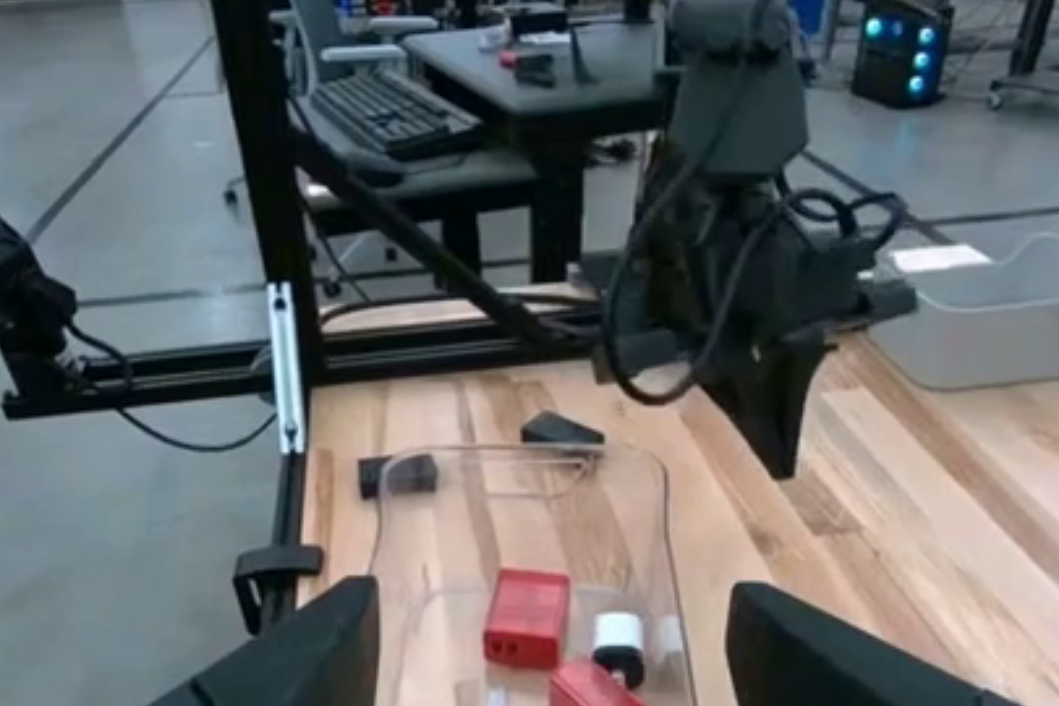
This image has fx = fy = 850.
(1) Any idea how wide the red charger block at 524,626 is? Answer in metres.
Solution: Roughly 0.047 metres
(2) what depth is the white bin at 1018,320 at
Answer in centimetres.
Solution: Roughly 70.9 centimetres
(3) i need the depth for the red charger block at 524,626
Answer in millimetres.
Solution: Roughly 505 millimetres
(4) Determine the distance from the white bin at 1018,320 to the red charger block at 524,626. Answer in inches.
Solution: Roughly 20.6 inches
